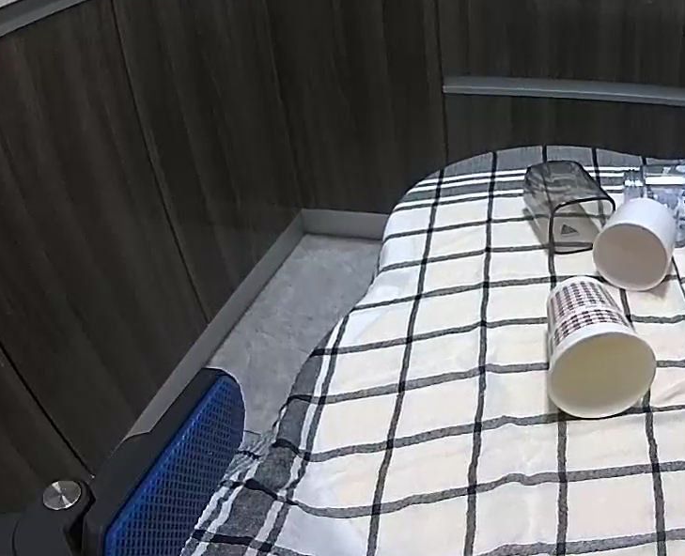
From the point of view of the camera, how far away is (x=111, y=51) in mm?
803

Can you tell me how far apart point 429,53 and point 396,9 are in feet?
0.367

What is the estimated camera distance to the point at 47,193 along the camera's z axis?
0.745 m

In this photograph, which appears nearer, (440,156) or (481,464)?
(481,464)

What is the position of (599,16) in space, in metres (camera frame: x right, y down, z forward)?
(0.458, -0.480, 0.901)

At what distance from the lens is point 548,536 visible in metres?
0.301

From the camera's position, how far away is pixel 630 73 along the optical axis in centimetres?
94.1

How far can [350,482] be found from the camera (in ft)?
1.198

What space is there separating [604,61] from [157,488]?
109.8 cm

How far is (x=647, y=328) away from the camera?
41.8 cm

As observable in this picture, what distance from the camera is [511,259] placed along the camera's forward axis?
1.720 feet

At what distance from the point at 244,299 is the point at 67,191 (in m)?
0.558

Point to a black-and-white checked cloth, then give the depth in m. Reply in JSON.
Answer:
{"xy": [488, 512], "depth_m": 0.325}

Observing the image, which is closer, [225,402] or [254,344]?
[225,402]

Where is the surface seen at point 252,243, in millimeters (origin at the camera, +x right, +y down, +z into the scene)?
(-203, -73, 1284)

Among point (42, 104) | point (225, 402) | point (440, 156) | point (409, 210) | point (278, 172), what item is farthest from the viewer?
point (278, 172)

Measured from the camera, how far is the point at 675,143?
3.217 ft

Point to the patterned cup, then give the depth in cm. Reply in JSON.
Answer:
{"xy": [596, 347], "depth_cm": 33.5}

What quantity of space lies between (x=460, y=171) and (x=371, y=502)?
442 millimetres
